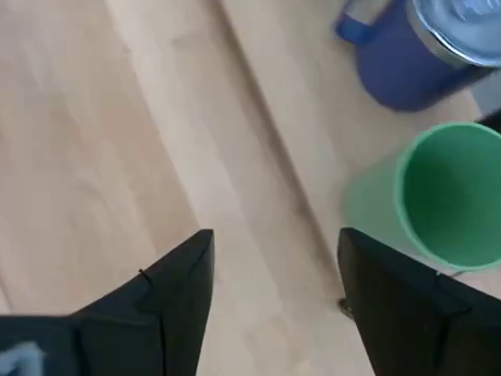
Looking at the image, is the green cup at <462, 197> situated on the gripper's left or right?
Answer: My answer: right.
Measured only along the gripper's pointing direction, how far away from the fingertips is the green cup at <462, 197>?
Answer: Around 116 millimeters forward.
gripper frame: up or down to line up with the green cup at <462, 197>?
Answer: It's down in the gripper's frame.
